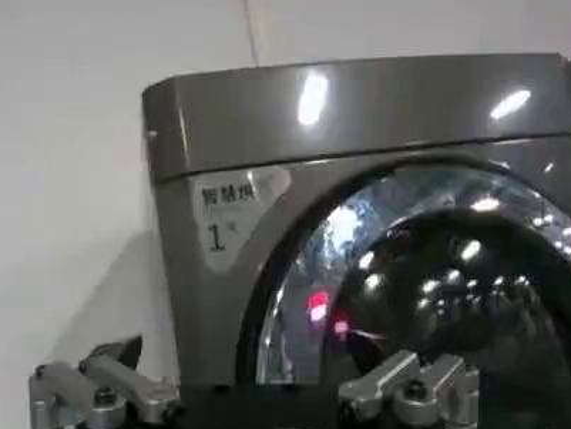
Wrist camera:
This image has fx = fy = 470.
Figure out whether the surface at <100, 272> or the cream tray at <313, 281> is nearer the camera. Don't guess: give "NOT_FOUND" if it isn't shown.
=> NOT_FOUND
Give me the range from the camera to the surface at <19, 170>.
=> approximately 119.2 centimeters
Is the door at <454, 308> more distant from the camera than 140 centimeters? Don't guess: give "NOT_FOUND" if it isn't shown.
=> nope
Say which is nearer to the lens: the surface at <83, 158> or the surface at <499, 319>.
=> the surface at <499, 319>
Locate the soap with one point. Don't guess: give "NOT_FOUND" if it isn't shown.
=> NOT_FOUND
